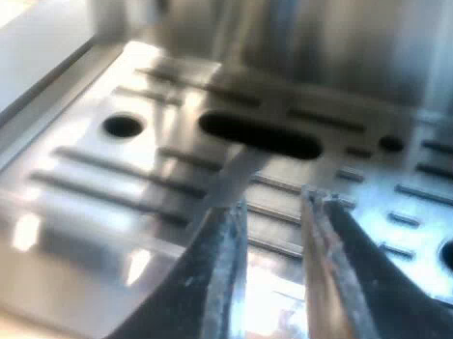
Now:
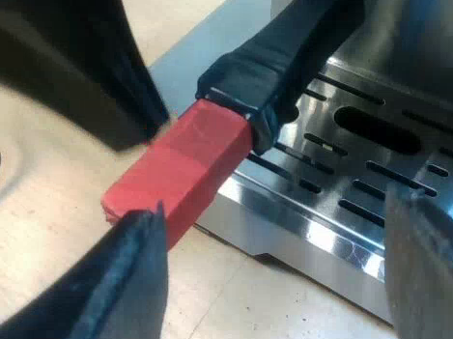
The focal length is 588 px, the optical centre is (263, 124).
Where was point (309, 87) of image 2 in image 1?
[157, 91]
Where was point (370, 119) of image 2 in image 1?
[246, 123]
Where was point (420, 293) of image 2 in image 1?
on the gripper
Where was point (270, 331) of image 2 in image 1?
out of view
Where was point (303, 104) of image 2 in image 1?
[152, 114]
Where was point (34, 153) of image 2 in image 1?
out of view
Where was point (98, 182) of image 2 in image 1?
out of view
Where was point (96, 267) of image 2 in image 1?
on the gripper
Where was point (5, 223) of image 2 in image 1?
out of view
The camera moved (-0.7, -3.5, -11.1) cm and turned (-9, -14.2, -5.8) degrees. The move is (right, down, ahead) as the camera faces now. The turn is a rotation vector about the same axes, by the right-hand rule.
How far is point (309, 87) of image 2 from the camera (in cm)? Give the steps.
Match in image 1: (157, 91)
Lens distortion: small
With the camera's turn undone = (157, 91) rotated by (9, 14.2, 5.8) degrees = (312, -6)
Parallax in y = -6 - 87 = -93 px
Pixels from centre = -6 - 124 = -130 px
Depth = (focal length · move down - pixels from centre · move ahead) / parallax = (588 · (-3.5) - (-130) · (-11.1)) / (-93) = (-2058 - 1443) / (-93) = -3501 / (-93) = 37.6 cm
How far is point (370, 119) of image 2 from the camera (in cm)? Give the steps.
Match in image 1: (246, 123)
Lens distortion: small
With the camera's turn undone = (246, 123) rotated by (9, 14.2, 5.8) degrees = (400, 34)
Parallax in y = 34 - 119 = -85 px
Pixels from centre = 34 - 124 = -90 px
Depth = (focal length · move down - pixels from centre · move ahead) / parallax = (588 · (-3.5) - (-90) · (-11.1)) / (-85) = (-2058 - 999) / (-85) = -3057 / (-85) = 36.0 cm
